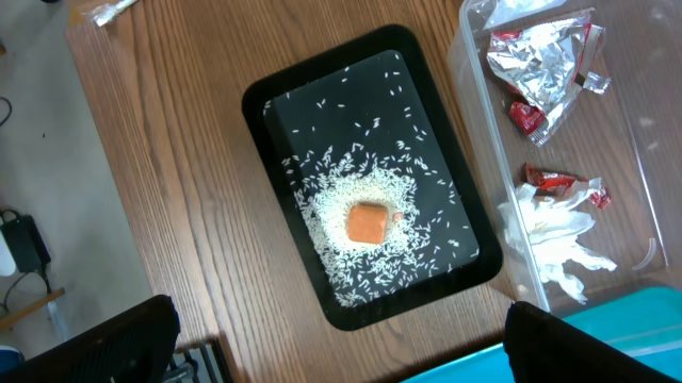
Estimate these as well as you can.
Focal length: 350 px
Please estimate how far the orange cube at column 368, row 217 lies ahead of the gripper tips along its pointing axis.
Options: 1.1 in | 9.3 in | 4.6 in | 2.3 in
9.3 in
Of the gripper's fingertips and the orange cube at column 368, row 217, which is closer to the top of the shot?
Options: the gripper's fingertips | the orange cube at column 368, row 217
the orange cube at column 368, row 217
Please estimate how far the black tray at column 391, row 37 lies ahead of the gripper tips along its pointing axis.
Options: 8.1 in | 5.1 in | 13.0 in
13.0 in
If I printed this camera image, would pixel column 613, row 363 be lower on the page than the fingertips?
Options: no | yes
yes
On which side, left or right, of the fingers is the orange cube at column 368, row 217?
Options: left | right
right
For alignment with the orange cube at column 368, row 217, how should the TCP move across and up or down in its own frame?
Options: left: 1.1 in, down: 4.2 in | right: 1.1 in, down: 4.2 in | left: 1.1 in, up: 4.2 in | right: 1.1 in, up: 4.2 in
right: 1.1 in, down: 4.2 in
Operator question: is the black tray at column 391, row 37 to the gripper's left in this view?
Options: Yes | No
No
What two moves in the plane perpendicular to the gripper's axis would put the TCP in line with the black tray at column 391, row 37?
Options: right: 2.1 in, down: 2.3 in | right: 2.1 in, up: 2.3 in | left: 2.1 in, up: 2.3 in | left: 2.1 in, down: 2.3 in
right: 2.1 in, up: 2.3 in
